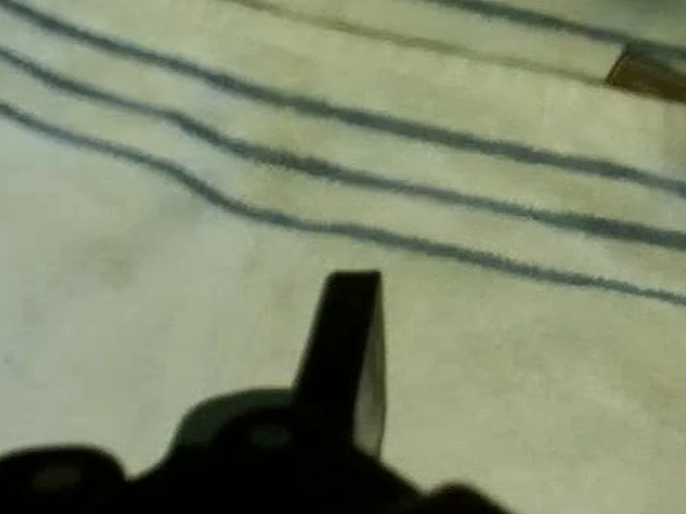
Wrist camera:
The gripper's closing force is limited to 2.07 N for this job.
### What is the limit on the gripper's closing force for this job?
The closing force is limited to 2.07 N.

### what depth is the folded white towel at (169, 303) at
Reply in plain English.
The folded white towel at (169, 303) lies at roughly 21.4 inches from the camera.

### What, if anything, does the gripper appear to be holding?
Nothing visible

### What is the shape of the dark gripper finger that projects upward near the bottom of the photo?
Long and narrow, with a flat tip

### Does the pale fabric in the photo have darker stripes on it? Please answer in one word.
Yes

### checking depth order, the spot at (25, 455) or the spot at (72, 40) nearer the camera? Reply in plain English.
Between the spot at (72, 40) and the spot at (25, 455), the nearer to the camera turns out to be the spot at (25, 455).

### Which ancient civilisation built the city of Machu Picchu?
Machu Picchu was built by the Inca civilisation.

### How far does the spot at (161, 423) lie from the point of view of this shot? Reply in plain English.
From the look of it, the spot at (161, 423) is 22.4 inches from the camera.

